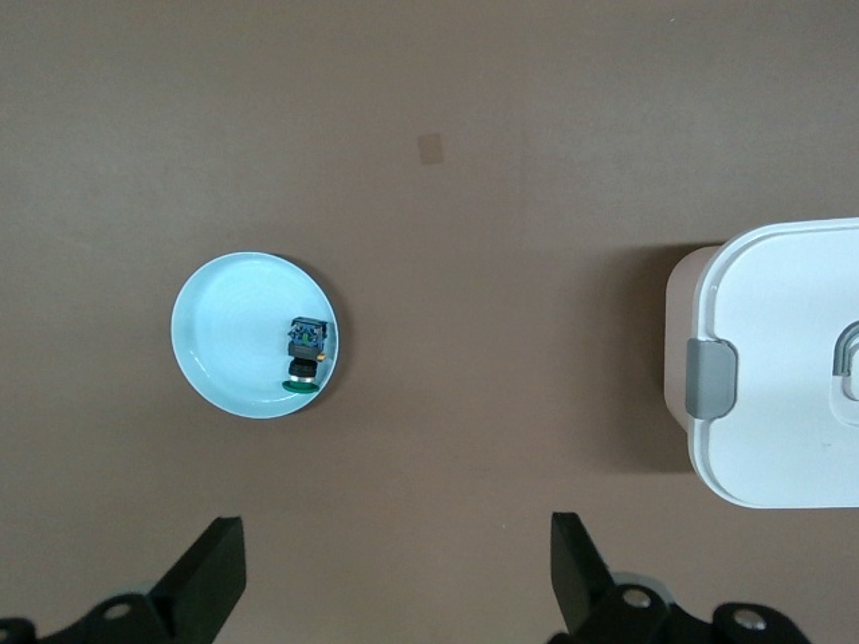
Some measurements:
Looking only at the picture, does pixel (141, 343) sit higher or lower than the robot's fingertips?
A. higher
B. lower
A.
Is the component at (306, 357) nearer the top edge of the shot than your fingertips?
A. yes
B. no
A.
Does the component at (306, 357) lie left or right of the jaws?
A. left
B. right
A.
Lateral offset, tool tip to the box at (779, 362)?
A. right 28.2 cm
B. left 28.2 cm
A.
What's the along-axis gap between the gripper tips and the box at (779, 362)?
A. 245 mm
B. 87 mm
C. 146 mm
A.
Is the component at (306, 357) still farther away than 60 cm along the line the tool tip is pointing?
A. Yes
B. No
B.
